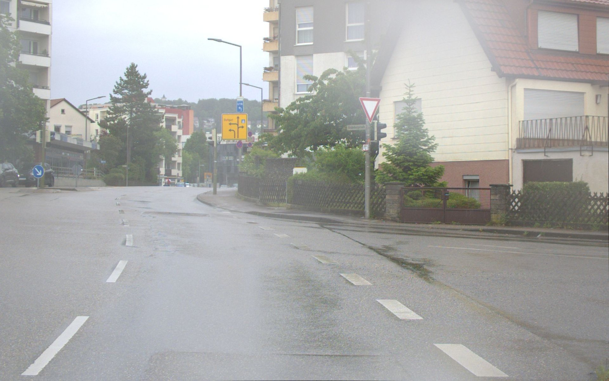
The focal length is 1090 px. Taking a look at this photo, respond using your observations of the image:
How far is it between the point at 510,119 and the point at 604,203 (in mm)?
4356

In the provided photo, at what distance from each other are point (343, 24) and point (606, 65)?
3023 cm

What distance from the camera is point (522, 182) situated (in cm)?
3264

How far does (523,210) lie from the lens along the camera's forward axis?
28762 mm

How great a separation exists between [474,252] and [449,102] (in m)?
16.5

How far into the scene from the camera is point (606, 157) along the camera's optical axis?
30.0m

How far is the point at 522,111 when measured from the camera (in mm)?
32651

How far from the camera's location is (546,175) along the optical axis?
1252 inches

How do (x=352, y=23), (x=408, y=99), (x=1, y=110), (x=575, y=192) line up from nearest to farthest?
1. (x=575, y=192)
2. (x=408, y=99)
3. (x=352, y=23)
4. (x=1, y=110)

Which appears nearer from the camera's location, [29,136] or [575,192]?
[575,192]

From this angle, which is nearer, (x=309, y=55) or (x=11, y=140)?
(x=309, y=55)

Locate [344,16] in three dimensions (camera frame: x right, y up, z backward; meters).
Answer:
(2.48, 9.82, -63.34)

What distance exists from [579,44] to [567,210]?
7.61m

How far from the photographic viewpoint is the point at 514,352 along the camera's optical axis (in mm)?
9211

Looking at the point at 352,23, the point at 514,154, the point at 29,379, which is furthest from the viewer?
the point at 352,23

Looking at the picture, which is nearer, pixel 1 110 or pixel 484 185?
pixel 484 185

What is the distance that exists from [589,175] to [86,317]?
856 inches

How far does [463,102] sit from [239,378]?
27.9 meters

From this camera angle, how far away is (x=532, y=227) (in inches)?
1103

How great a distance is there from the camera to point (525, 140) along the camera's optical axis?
3252cm

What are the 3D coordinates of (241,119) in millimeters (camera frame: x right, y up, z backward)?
(-3512, 3807, -62436)

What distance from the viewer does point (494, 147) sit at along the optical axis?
33.6m

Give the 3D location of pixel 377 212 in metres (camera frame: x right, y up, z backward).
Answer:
(2.18, -0.74, -31.63)
